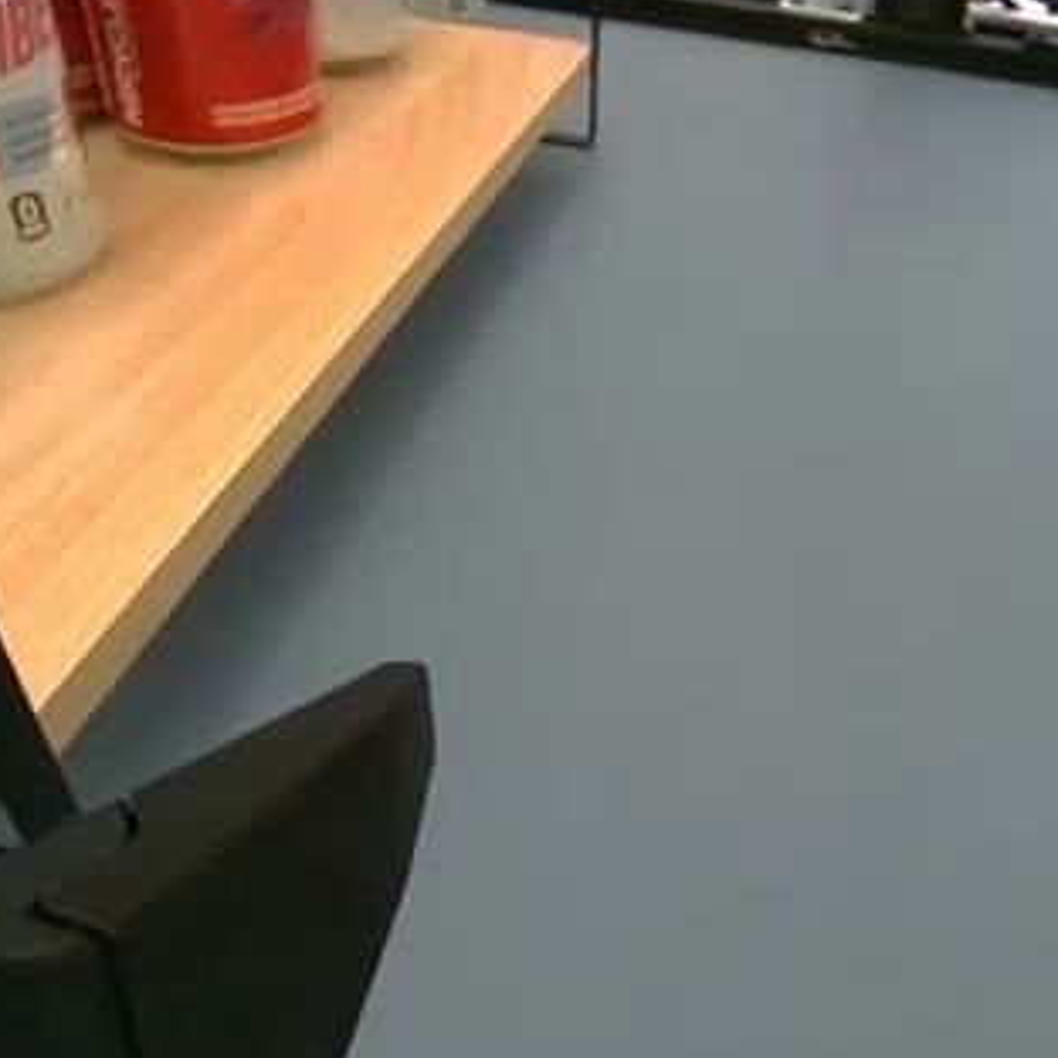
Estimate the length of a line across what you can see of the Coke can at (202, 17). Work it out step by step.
Physical span ≈ 6.6 cm
Edge pixels: (93, 36), (310, 0)
Span in pixels = √((310 - 93)² + (36 - 0)²) = 220 px
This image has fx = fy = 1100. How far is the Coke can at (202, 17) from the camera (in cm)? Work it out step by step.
Distance from the camera = focal length · physical span / span in pixels = 1100 · 6.6 / 220 = 33.0 cm
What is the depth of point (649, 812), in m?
0.23
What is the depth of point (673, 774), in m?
0.24
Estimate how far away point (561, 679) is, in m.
0.26
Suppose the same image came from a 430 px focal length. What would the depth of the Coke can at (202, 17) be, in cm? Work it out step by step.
Distance from the camera = focal length · physical span / span in pixels = 430 · 6.6 / 220 = 12.9 cm
